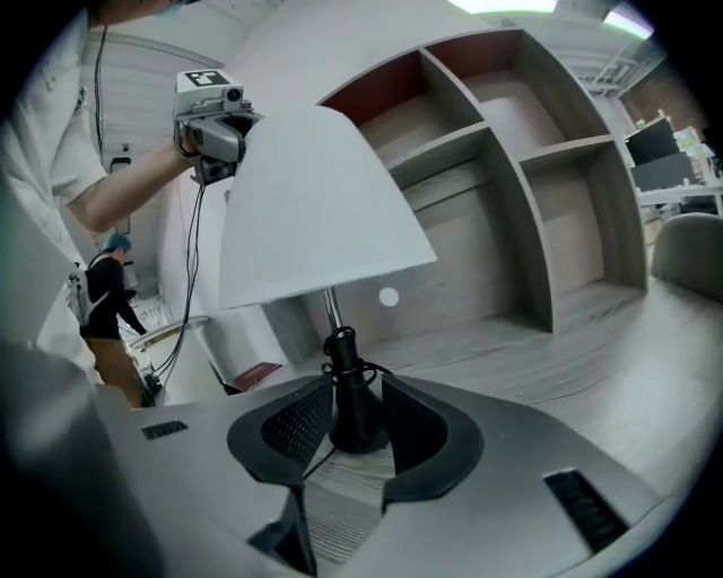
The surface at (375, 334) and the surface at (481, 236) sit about 35.8 centimeters from each other.
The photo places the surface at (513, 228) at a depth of 24.3 centimeters.
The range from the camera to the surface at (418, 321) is 40.6 centimeters.
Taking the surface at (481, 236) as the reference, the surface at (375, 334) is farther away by 16.7 centimeters.
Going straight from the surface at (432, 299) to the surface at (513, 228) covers 22.5 centimeters.
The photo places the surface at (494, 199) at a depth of 27.0 centimeters.
